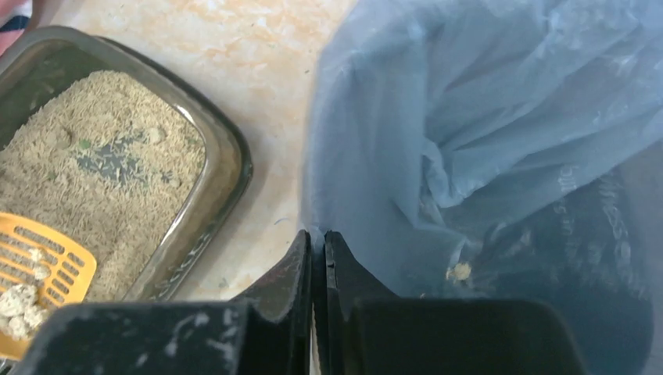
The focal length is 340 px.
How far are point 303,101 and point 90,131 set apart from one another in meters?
0.256

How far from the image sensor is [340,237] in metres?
0.130

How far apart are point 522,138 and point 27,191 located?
0.498 meters

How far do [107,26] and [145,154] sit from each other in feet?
0.595

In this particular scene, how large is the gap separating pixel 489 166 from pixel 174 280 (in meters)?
0.311

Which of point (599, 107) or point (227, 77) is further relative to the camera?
point (227, 77)

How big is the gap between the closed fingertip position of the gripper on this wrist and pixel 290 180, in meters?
0.283

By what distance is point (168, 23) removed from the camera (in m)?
0.437

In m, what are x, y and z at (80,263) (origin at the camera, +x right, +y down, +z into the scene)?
(-0.219, 0.065, 0.291)

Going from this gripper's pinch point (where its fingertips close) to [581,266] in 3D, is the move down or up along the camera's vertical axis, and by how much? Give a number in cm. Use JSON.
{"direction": "down", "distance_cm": 4.5}

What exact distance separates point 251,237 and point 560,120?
335 mm

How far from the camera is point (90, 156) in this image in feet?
1.281

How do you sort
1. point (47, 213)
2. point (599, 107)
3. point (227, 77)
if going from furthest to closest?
point (227, 77) > point (47, 213) > point (599, 107)

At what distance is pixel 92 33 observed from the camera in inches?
16.58

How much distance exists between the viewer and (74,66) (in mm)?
373

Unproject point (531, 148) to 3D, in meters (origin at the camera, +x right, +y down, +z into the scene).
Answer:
(0.166, -0.034, 0.279)

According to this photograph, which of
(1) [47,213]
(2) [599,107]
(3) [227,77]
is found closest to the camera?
(2) [599,107]

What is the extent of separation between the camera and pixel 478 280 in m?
0.304

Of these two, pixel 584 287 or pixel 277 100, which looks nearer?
pixel 584 287

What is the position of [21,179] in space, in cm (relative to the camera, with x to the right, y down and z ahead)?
(-33.8, -1.1, 36.4)

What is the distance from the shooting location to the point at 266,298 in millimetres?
76

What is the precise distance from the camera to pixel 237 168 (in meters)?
0.341

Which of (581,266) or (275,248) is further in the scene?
(275,248)

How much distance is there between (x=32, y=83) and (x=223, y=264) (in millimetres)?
279

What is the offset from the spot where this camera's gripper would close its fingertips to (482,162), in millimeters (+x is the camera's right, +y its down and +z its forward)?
(131, -43, 134)

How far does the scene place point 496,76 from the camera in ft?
0.860

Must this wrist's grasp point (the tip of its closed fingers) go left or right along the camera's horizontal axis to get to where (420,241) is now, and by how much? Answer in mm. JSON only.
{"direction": "right", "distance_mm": 79}
